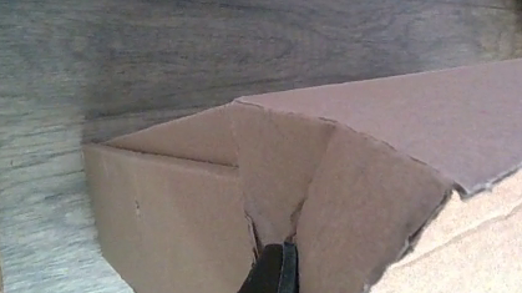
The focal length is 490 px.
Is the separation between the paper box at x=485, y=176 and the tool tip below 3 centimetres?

nope

